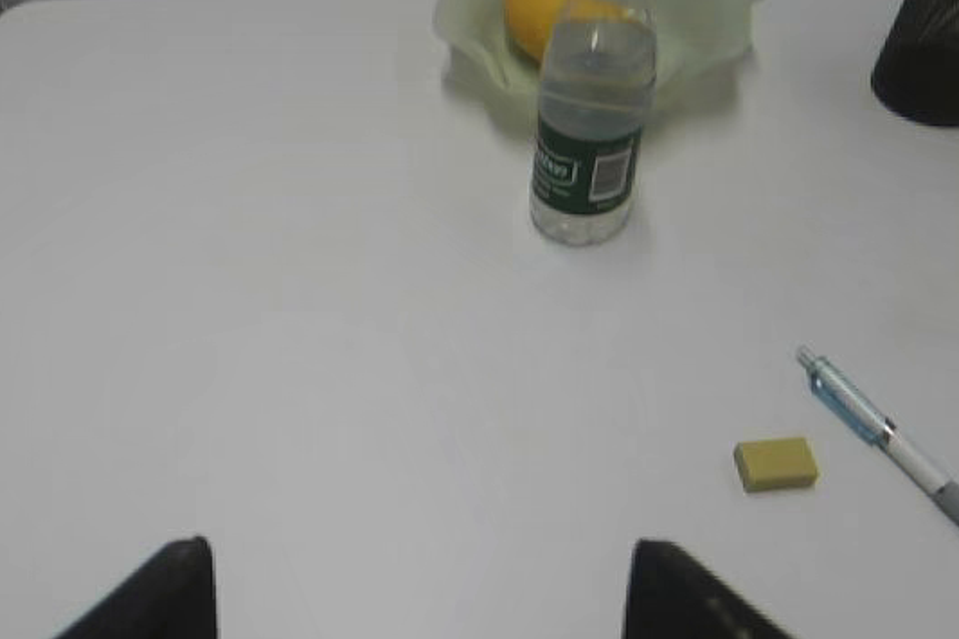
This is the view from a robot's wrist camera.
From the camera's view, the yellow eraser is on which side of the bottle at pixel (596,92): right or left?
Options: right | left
right
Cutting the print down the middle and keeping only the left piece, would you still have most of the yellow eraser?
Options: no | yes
no
